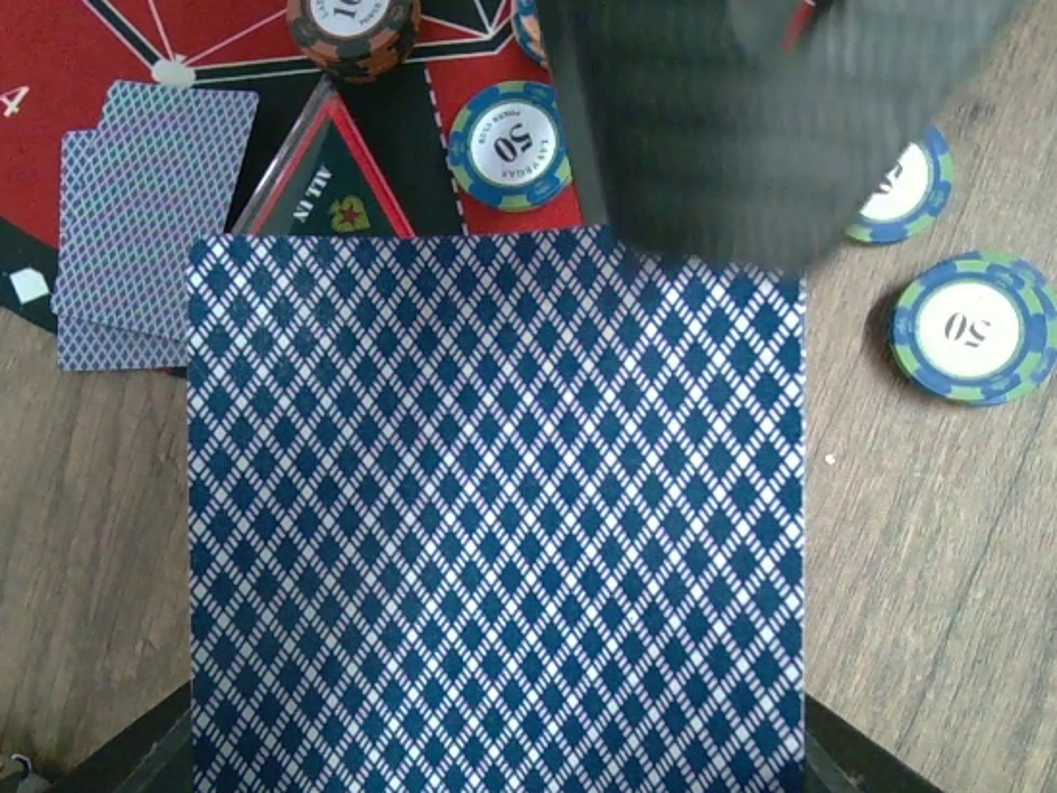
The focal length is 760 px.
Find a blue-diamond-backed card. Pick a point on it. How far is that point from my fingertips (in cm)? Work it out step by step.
Where the fingertips would meet: pixel (483, 706), depth ~ 9.5 cm
Blue-diamond-backed card: pixel (498, 467), depth ~ 7.1 cm
Ahead = object depth - fingertip depth = 7.1 - 9.5 = -2.4 cm
Right of the fingertips ~ 0.1 cm
Down from the fingertips ~ -3.1 cm
Total distance = sqrt(ahead**2 + right**2 + down**2) = sqrt((-2.4)**2 + 0.1**2 + (-3.1)**2) = 3.9 cm
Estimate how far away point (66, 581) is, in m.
0.258
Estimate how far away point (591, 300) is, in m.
0.070
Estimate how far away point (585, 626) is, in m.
0.071
